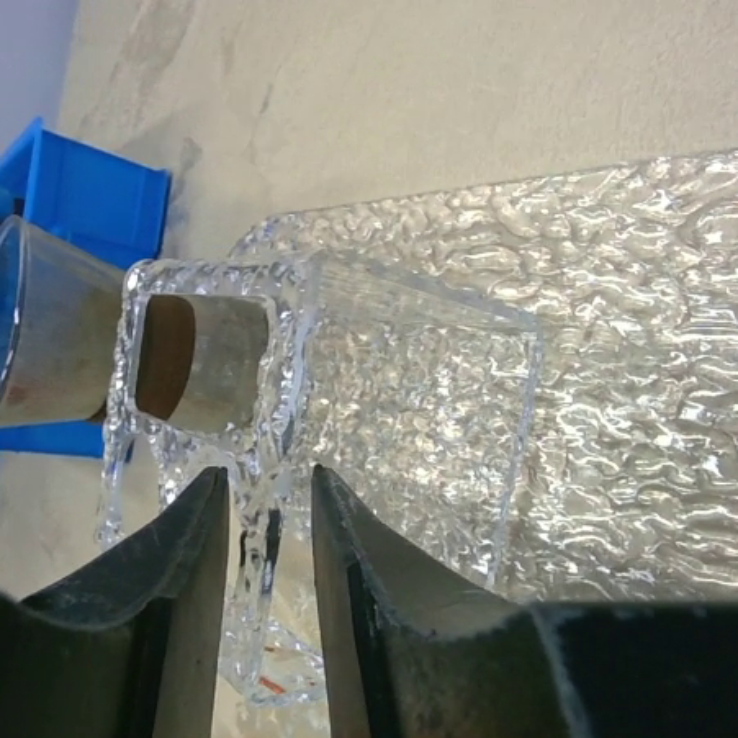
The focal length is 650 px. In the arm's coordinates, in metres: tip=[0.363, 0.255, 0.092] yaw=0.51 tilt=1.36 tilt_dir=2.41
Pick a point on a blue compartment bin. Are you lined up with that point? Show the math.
Blue compartment bin: at (95, 200)
Where the gripper would land if lowered straight down: (480, 506)
Offset right in the picture: about -0.206 m
Offset up in the picture: about 0.200 m
Picture right, in the arm's axes = (cos(yaw), sin(yaw)) = (cos(0.51), sin(0.51)) = (0.873, 0.488)
Picture up, in the arm's axes = (-sin(yaw), cos(yaw)) = (-0.488, 0.873)
Move = offset right * picture right + offset up * picture up = -0.206 * (0.873, 0.488) + 0.200 * (-0.488, 0.873) = (-0.277, 0.074) m
Target = tip + move = (0.363, 0.255) + (-0.277, 0.074) = (0.086, 0.329) m
Distance to move = sqrt((-0.277)^2 + 0.074^2) = 0.287 m
Lined up (within 0.02 m)? 0.287 >= 0.02, so no
